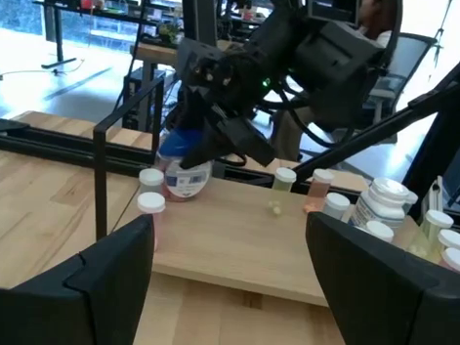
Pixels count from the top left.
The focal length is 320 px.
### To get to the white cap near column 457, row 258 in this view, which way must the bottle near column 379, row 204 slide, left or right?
right

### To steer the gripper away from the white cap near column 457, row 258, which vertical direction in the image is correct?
up

